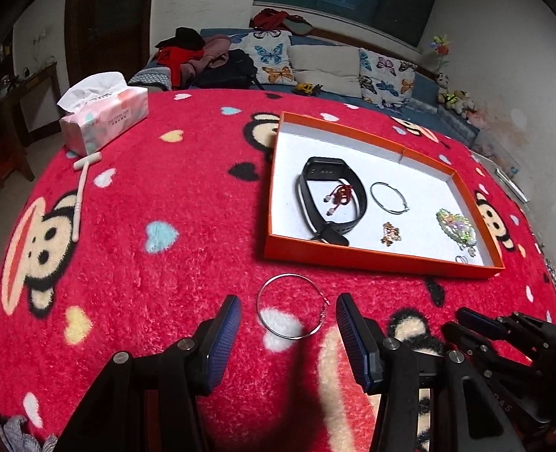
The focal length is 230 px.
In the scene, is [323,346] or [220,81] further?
[220,81]

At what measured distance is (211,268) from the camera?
16.5 centimetres

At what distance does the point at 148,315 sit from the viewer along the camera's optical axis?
0.443ft

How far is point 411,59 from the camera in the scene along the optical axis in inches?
75.65

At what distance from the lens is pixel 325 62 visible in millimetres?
1391

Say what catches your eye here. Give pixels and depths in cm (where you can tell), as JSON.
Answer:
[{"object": "red charm", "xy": [340, 194], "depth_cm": 21.8}, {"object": "white stick", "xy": [79, 202]}, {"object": "thin silver hoop earring", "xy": [258, 308]}, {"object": "tissue box", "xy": [102, 115]}, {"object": "blue sofa", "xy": [349, 99]}, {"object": "orange tray", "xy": [382, 257], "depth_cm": 16.4}]

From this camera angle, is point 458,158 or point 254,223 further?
point 458,158

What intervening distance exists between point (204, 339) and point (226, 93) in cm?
41.7

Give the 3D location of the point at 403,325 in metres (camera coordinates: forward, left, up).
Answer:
(0.157, -0.102, -0.080)

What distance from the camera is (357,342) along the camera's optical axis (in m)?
0.08

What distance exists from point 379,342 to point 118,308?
166 millimetres

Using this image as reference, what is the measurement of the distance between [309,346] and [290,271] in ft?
0.19

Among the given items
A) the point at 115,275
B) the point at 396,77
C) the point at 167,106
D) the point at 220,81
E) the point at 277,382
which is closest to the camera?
the point at 277,382

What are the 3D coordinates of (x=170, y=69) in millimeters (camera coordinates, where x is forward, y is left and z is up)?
(930, 575, 833)

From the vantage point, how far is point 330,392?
12.1 centimetres

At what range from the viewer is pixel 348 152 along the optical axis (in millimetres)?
289

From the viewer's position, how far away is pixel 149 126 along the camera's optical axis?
27.6 centimetres

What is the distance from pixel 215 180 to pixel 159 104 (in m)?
0.24
